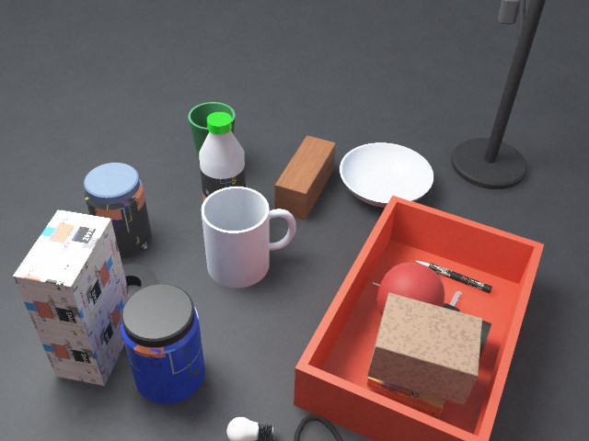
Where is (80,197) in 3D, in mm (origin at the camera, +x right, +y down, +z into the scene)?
(-316, -33, 957)

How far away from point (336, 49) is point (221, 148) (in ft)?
1.848

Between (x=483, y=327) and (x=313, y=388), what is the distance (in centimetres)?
21.5

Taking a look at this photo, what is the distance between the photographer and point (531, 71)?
1.242 meters

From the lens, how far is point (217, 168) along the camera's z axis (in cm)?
81.9

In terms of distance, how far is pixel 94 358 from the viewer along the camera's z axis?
2.281 ft

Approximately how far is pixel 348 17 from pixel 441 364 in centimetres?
93.2

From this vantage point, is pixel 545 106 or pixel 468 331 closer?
pixel 468 331

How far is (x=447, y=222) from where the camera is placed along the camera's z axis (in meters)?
0.841

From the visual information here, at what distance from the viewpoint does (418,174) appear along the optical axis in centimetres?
98.8

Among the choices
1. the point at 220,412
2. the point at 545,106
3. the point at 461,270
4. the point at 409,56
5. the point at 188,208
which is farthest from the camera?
the point at 409,56

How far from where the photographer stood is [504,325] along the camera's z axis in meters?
0.805

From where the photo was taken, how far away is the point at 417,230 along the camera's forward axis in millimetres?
873

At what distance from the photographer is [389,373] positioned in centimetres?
67.4

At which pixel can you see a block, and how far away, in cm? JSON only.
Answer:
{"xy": [305, 176], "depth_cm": 92.0}

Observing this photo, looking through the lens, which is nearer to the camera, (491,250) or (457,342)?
(457,342)

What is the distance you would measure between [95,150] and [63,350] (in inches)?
16.95

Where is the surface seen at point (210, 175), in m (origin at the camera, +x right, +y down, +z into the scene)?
(-0.108, -0.058, 0.830)
